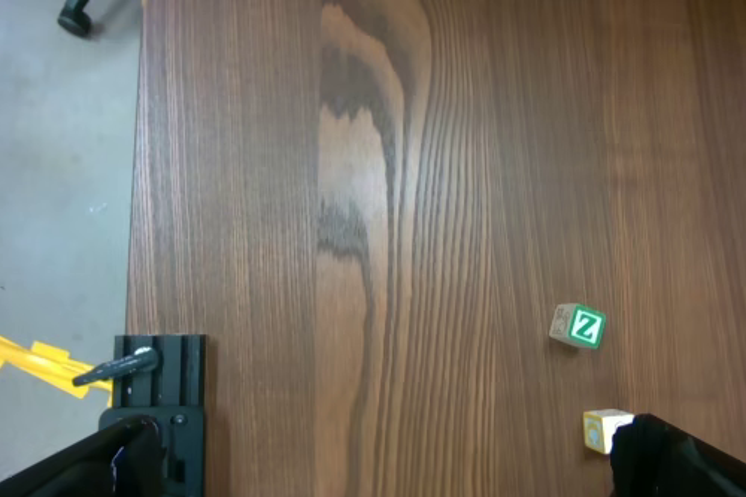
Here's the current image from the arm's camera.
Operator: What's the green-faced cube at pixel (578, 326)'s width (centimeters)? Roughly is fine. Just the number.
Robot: 4
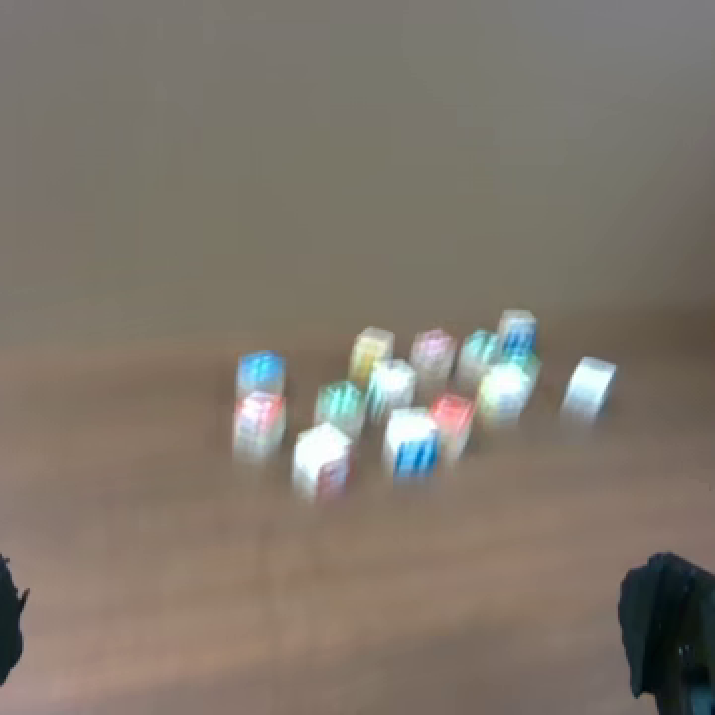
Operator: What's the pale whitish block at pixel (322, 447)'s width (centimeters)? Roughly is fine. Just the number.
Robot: 4
